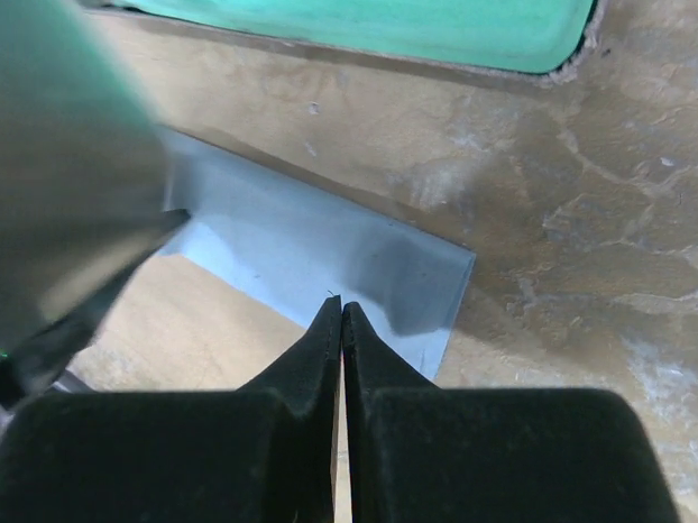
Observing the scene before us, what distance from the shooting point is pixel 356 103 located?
12.9 cm

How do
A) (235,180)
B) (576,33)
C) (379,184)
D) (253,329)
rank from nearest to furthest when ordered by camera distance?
(576,33)
(379,184)
(235,180)
(253,329)

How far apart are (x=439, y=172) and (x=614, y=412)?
3.94 inches

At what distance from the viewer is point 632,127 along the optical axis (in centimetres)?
9.6

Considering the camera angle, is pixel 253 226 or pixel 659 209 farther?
pixel 253 226

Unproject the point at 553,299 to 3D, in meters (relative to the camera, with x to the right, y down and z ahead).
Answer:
(0.058, 0.011, 0.123)

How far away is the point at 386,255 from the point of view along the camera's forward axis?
0.14 meters

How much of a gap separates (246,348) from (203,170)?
3.62 inches

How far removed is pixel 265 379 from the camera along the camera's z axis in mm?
79

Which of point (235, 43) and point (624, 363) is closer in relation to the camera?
point (624, 363)

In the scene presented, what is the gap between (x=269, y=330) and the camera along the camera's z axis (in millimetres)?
201

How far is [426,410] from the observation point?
32 millimetres

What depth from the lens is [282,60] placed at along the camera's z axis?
0.14m

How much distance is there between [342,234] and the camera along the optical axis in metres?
0.15

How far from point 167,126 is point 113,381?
243 mm

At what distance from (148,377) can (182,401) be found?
0.30 metres

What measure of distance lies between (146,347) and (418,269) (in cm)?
21.4

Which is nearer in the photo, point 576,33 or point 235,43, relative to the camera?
point 576,33

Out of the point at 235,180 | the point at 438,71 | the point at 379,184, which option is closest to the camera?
the point at 438,71

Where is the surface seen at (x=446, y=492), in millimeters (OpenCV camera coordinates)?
(6, 15, 28)

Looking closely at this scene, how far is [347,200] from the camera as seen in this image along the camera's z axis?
14.6 centimetres

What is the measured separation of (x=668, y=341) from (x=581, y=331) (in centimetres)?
2.0

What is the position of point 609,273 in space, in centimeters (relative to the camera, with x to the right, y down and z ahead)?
(6.7, 0.3, 11.2)
